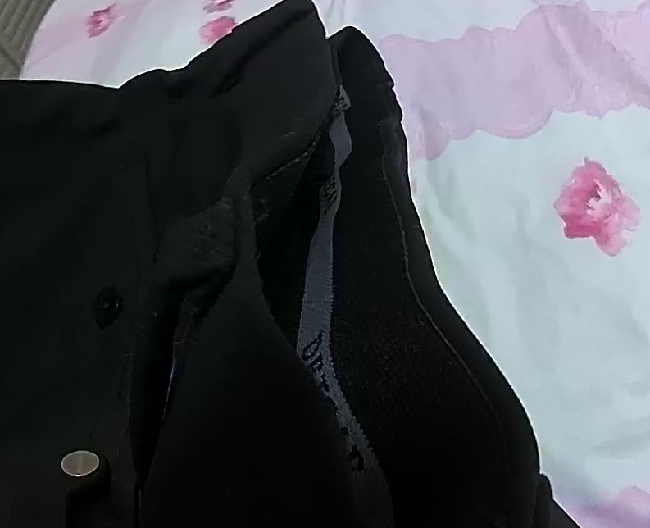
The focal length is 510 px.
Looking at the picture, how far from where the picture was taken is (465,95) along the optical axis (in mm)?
420

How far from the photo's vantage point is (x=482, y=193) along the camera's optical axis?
383mm

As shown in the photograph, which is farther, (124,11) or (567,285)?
(124,11)

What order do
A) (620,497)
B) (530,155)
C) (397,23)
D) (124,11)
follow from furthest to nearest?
(124,11), (397,23), (530,155), (620,497)

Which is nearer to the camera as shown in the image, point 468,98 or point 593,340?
point 593,340

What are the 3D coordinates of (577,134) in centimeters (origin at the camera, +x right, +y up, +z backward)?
(21.4, 10.1, -37.4)

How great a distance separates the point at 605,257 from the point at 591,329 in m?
0.052

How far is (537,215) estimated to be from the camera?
1.180ft

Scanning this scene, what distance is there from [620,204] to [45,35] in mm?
791

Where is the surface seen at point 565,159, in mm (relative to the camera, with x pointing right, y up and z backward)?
(196, 78, -368)

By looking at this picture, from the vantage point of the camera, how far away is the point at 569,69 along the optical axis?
401mm

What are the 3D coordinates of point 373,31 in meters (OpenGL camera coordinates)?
(0.056, 0.230, -0.472)

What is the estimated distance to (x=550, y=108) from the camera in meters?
0.392

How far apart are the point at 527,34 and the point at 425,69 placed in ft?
0.371

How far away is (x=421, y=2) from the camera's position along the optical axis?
47.0 centimetres

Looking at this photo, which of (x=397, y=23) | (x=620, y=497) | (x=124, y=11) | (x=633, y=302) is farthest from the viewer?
(x=124, y=11)

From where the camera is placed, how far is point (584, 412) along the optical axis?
11.93 inches

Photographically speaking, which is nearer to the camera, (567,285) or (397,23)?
(567,285)

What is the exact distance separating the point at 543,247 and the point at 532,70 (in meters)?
0.172

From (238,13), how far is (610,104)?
0.407 metres

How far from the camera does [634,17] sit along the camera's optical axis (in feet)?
1.323

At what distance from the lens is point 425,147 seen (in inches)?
16.32

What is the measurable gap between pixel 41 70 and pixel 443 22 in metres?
0.540
